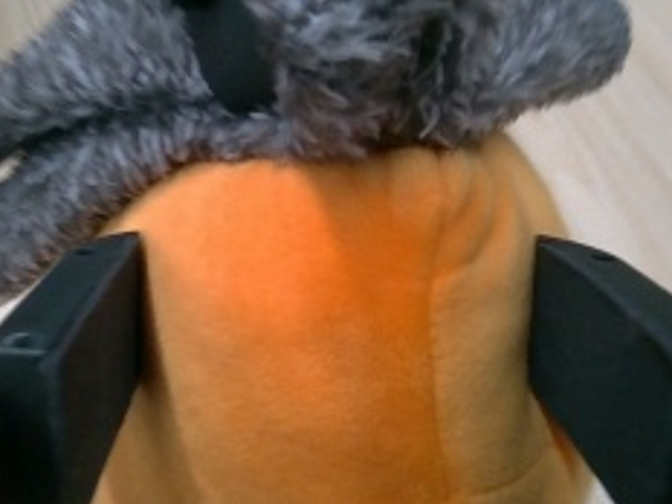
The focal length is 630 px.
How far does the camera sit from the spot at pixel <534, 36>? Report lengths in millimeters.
Looks like 108 mm.
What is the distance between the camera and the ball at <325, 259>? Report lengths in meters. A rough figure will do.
The ball at <325, 259> sits about 0.10 m away.
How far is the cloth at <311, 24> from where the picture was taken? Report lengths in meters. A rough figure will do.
The depth is 0.08 m.
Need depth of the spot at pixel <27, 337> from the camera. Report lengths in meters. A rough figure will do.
It's about 0.06 m away.
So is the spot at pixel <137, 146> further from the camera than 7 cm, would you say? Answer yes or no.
Yes.
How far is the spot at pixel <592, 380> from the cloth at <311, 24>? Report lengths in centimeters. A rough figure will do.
It's about 6 cm.
